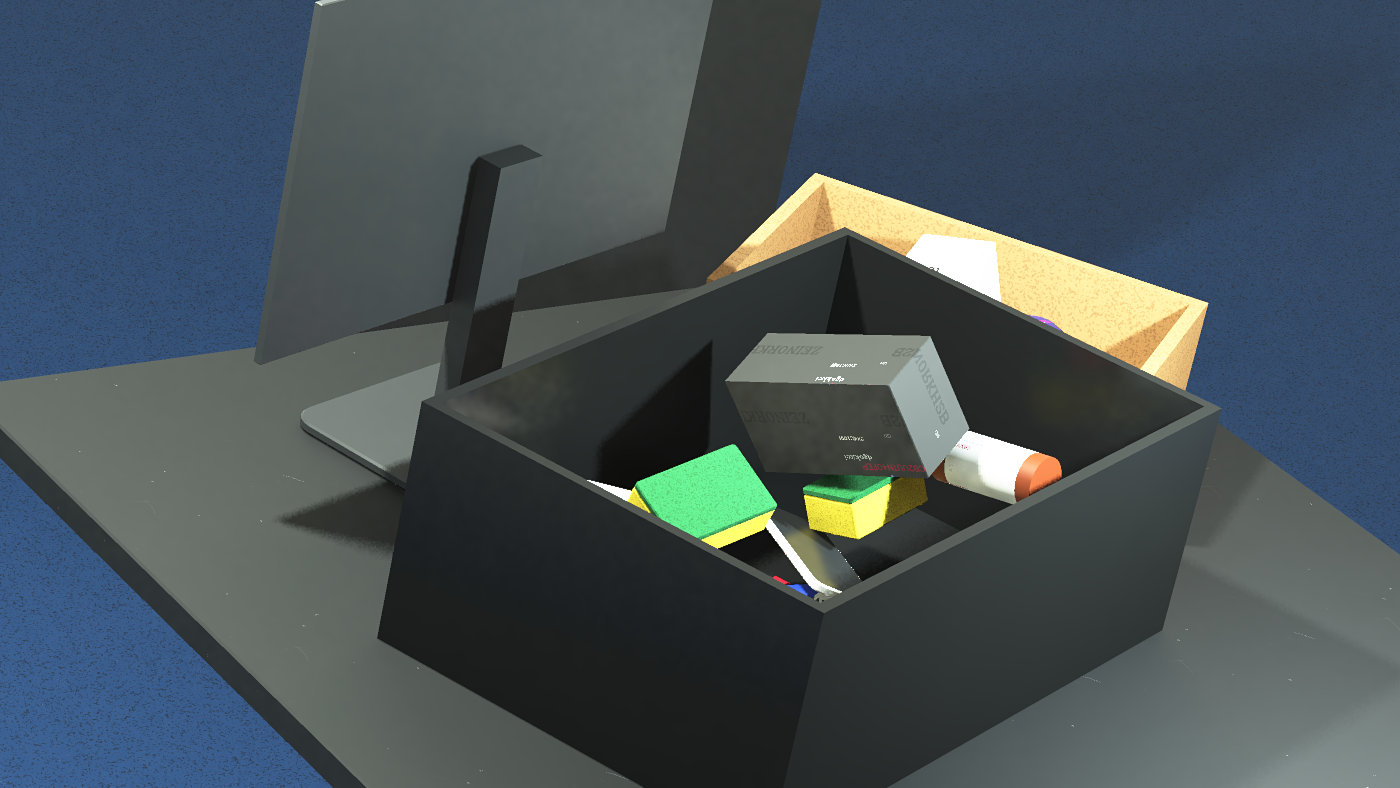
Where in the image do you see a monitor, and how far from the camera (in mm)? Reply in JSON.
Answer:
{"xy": [464, 177], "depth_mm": 4265}

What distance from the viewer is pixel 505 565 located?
3964mm

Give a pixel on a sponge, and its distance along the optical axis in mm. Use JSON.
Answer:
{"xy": [860, 502], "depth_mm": 4208}

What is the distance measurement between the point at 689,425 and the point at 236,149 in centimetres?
260.8

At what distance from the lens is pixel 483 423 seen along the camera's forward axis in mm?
4041

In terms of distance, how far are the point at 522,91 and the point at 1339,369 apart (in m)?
2.816

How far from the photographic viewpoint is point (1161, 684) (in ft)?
13.962

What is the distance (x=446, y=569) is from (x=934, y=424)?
17.53 inches

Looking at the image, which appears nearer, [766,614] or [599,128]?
[766,614]

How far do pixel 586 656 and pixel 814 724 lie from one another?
203 millimetres

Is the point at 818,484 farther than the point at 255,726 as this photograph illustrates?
No

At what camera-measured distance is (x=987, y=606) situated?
4024 mm

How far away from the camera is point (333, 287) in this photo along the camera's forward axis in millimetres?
4186

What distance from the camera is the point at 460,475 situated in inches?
156.18

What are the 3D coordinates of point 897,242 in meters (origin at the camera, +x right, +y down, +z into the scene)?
(0.189, -0.145, 4.763)

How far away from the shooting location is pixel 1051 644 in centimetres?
416.0

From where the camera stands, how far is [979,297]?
4.354m

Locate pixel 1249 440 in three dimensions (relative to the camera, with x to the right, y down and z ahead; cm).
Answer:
(73.0, 6.2, 662.8)
